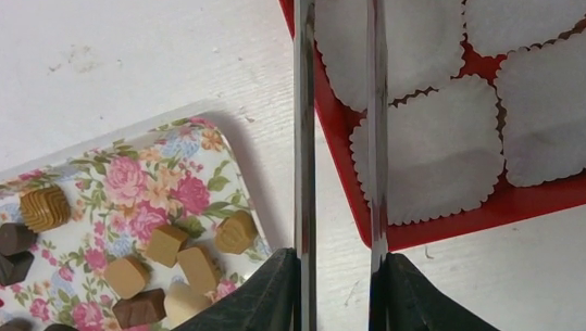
1. I need the actual distance from the point at (120, 247) to the point at (57, 274), not the on-screen one.
6.1 cm
2. Tell me the distance from the camera to the point at (57, 274).
36.5 cm
3. how far away is the point at (334, 225) from the point at (122, 58)
17.0 cm
4. what depth is the point at (482, 268) at
27.8 cm
5. What's the depth of the point at (120, 247) in this frame?
34.4 cm
